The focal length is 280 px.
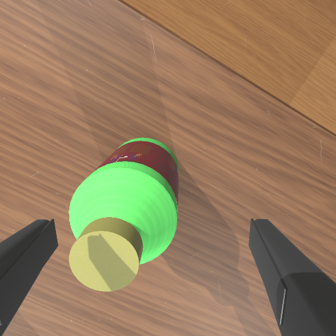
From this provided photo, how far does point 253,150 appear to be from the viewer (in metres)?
0.239

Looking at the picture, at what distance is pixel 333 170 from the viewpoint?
0.788ft

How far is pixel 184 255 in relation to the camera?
0.889 feet

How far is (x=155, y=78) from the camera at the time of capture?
0.227m

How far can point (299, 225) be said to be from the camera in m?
0.256

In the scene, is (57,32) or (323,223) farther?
(323,223)

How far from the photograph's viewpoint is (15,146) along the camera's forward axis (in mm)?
249

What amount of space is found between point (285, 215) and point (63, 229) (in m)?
0.207

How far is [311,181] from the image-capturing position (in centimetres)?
24.4

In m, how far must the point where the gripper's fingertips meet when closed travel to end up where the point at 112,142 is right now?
0.157

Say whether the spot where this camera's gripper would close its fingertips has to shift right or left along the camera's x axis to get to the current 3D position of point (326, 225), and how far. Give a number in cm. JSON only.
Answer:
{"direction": "right", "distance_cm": 15.2}

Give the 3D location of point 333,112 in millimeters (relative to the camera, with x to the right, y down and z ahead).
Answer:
(491, -163, 812)

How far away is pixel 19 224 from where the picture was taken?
27.0 centimetres

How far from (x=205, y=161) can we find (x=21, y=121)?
15.8 cm

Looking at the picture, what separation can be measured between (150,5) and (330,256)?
0.749 meters

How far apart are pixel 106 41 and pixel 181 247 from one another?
19.0cm

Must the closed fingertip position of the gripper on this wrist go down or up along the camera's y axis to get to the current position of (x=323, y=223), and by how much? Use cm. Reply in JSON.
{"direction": "down", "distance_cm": 2.8}

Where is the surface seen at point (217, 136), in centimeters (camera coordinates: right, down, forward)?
(4.2, -2.6, 23.7)

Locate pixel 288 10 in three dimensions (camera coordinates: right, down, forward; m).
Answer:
(0.326, -0.424, 0.745)

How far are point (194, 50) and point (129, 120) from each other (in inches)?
3.01

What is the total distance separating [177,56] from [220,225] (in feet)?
0.501

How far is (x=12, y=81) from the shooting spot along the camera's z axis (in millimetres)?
234

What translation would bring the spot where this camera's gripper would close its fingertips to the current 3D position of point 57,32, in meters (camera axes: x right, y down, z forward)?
(-0.080, -0.127, 0.122)
